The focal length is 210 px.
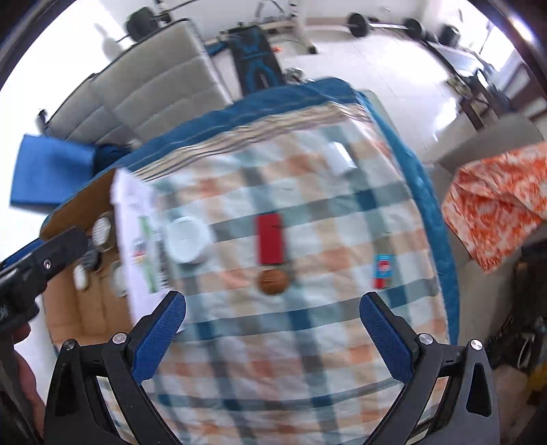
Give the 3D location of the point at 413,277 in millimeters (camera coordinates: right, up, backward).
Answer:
(203, -64, -247)

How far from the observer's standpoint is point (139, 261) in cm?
23.1

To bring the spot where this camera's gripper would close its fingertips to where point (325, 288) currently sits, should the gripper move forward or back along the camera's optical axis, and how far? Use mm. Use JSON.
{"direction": "forward", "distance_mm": 141}

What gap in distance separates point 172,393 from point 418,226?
0.494m

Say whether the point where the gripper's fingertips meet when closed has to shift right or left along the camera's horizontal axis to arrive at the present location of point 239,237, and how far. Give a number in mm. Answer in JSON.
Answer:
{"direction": "left", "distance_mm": 46}

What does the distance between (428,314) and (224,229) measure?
338mm

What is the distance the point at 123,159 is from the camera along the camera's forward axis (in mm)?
352

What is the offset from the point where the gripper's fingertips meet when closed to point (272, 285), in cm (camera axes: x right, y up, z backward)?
(0.0, -3.1, -13.9)

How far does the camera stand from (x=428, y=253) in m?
0.244

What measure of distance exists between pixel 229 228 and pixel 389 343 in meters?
0.261

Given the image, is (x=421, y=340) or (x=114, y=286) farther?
(x=114, y=286)

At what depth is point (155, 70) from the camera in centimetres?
43.4

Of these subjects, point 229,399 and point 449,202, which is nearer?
point 229,399

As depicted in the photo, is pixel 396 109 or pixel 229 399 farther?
pixel 396 109

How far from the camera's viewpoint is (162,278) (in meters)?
0.276

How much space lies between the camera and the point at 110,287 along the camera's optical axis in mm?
319

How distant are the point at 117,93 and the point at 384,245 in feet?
2.722

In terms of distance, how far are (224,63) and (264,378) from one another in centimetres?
193.3

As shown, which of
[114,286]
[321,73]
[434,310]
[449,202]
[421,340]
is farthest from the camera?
[321,73]

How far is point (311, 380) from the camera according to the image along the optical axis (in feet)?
0.814

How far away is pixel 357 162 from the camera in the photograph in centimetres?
27.4

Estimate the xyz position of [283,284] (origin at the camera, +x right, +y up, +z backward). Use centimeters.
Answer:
(1.6, -6.6, -26.7)

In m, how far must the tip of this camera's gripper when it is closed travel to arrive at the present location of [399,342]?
0.082

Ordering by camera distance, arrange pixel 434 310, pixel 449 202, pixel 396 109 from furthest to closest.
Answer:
pixel 396 109 → pixel 449 202 → pixel 434 310

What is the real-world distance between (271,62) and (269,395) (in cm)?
154.3

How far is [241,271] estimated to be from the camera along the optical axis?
11.43 inches

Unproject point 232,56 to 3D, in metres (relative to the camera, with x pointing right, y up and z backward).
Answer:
(-0.264, 1.194, -1.047)
